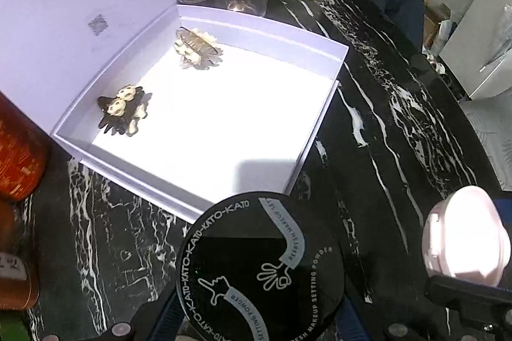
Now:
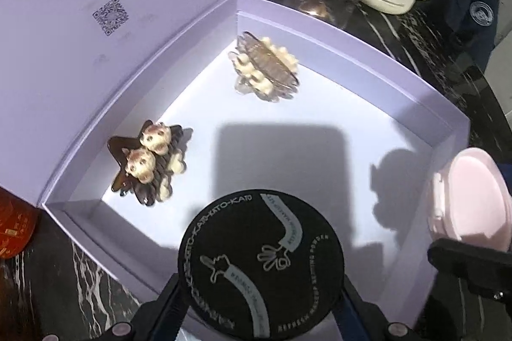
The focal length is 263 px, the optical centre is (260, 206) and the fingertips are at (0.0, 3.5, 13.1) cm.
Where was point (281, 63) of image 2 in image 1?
[205, 42]
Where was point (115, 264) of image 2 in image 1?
[102, 169]
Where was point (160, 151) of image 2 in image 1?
[128, 98]
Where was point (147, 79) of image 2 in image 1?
[121, 61]
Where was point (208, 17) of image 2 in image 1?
[158, 22]
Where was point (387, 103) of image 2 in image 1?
[295, 58]
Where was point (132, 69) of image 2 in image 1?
[111, 55]
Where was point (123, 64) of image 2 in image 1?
[106, 52]
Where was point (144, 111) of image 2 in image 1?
[120, 82]
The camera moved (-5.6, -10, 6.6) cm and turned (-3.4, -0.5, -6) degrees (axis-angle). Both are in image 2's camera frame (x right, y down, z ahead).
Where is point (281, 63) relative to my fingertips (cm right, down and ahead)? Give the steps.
In image 1: (205, 42)
Lens distortion: too large to triangulate
Estimated depth ~ 17.8 cm
Right of the camera ~ 1.6 cm
Down from the camera ~ -10.8 cm
Offset = (right, down, depth) - fingertips = (1.6, -10.8, 17.8) - (0.0, 3.5, 13.1) = (1.6, -14.3, 4.7) cm
Between the fingers? no
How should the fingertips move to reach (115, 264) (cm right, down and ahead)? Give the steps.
In image 1: (102, 169)
Lens distortion: too large to triangulate
Estimated depth ~ 13.1 cm
Right of the camera ~ -8.2 cm
Down from the camera ~ 3.3 cm
Offset = (right, down, depth) - fingertips = (-8.2, 3.3, 13.1) - (0.0, 3.5, 13.1) = (-8.2, -0.2, 0.0) cm
Between the fingers? no
